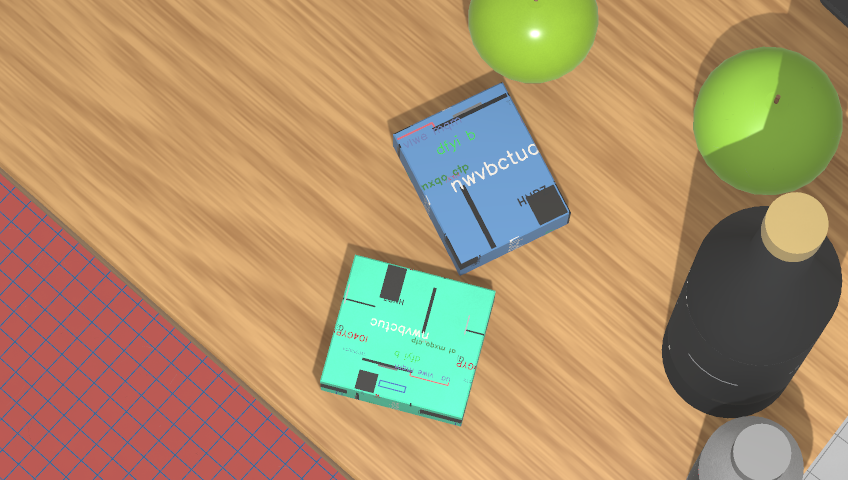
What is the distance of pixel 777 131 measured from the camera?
66.36 inches

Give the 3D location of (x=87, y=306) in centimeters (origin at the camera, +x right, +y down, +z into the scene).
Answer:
(-29.3, 5.8, 265.8)

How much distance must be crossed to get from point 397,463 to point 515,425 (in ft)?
0.230

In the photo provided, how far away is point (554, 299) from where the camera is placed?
5.705ft

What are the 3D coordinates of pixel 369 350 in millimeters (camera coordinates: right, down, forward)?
(-30, 62, 1702)

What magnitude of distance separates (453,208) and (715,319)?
9.11 inches

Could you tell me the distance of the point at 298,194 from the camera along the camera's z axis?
175.2cm

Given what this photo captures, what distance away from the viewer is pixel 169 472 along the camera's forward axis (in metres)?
2.623

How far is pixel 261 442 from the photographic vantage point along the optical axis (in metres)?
2.631

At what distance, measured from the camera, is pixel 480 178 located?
5.668ft

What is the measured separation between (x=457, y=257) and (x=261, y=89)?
0.157m

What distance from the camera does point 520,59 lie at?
171.7 centimetres

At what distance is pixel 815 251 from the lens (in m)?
1.449

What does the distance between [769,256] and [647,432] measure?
0.281 meters
